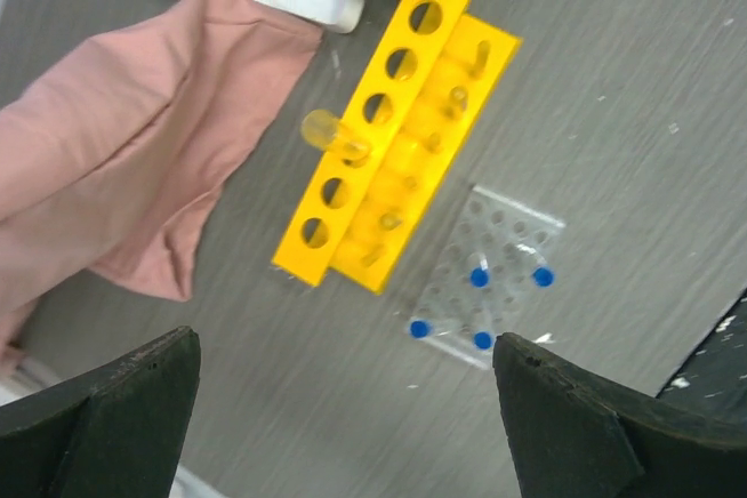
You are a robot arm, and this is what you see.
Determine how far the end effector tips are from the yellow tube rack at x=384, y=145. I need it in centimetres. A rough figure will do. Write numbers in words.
Twenty-one centimetres
